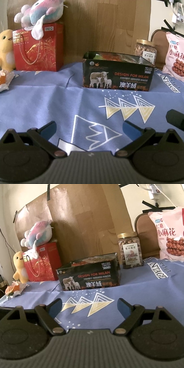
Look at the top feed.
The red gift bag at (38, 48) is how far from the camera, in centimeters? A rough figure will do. Estimated at 32 cm.
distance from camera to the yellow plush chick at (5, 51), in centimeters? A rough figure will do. About 32 cm from the camera.
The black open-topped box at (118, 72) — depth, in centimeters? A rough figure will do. Roughly 26 cm from the viewpoint.
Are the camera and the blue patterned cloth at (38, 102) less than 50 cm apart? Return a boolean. True
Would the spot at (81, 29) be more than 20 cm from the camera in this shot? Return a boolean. True
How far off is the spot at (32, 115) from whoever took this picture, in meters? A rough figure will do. The depth is 0.19 m.
